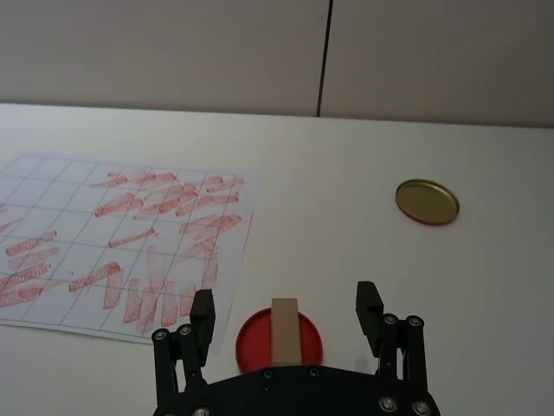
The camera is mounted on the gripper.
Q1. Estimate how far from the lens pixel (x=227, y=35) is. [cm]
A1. Estimated at 40.8 centimetres.

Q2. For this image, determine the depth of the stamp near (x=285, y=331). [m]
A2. The depth is 0.226 metres.

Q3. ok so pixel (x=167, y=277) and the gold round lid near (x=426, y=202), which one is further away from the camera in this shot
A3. I'd go with the gold round lid near (x=426, y=202).

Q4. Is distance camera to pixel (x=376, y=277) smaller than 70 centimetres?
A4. Yes.

